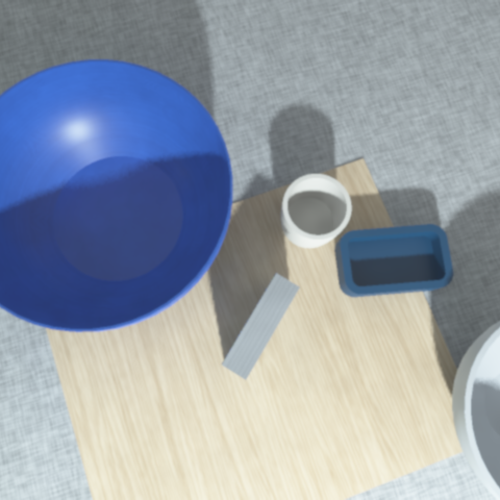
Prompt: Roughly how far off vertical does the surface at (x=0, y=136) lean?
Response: 14 degrees

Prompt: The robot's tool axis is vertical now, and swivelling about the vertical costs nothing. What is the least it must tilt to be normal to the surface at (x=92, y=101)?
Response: 63 degrees

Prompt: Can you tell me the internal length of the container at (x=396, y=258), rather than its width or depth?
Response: 8 centimetres

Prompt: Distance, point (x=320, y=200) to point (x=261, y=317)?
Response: 14 centimetres

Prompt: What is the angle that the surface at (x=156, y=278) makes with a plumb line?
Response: 52 degrees

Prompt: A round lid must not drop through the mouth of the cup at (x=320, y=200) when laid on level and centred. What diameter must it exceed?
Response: 5 centimetres

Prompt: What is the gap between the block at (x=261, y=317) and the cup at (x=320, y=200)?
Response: 4 centimetres

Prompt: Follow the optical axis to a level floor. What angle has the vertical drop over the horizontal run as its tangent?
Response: 78 degrees

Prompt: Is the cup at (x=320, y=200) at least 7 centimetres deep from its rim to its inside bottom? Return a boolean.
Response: False

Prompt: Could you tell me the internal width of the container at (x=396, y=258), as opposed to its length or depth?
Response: 4 centimetres

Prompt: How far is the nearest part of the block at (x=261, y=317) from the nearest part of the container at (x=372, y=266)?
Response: 4 centimetres

